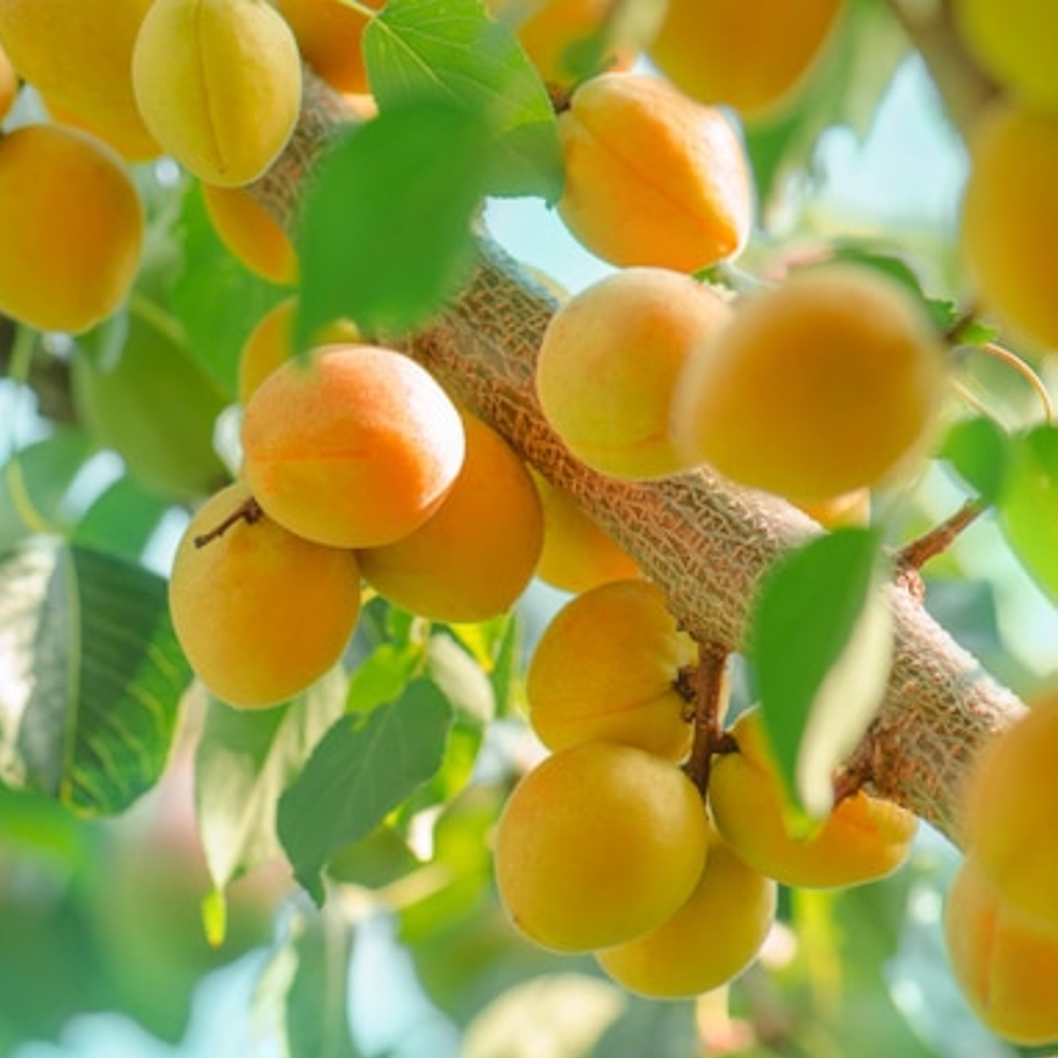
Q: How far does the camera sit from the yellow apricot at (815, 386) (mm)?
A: about 592 mm
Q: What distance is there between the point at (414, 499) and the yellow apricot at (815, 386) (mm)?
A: about 206 mm
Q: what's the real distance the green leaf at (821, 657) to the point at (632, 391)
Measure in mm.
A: about 139 mm
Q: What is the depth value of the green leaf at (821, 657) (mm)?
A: about 603 mm
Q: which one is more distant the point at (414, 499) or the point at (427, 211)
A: the point at (414, 499)
